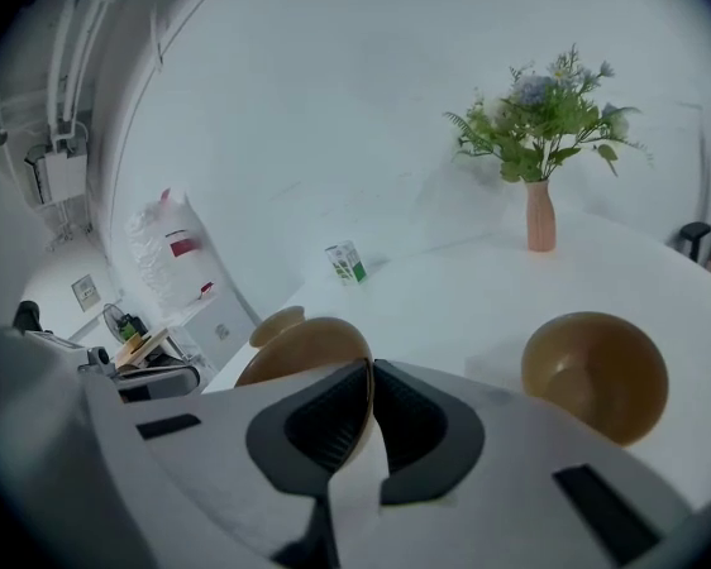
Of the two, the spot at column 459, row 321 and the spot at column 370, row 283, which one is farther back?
The spot at column 370, row 283.
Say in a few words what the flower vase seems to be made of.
Probably ceramic, or plastic made to look like it
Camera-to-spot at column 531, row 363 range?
106 millimetres.
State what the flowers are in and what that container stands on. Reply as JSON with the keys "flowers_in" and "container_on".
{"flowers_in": "pinkish-orange vase", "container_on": "white table"}
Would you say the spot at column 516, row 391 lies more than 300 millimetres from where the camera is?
No.
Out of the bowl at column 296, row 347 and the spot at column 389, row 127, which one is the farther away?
The spot at column 389, row 127.
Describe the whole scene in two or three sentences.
A gripper with black-padded jaws reaches over a white table, holding the rim of a tan bowl. Another tan bowl, a small green and white box and a vase of flowers stand on the table against a plain pale wall. On the left, the room continues with pipes overhead, a fan and a large white bag with red markings.
